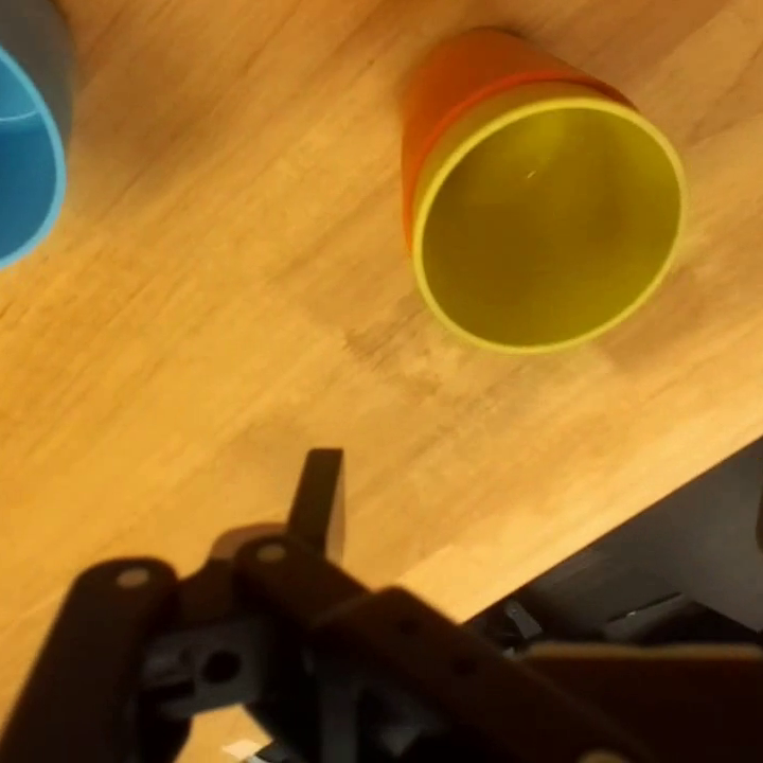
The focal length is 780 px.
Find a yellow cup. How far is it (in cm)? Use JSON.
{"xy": [544, 220], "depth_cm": 27.3}
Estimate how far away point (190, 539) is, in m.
0.43
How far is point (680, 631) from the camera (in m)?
1.82
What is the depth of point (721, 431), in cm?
42.9
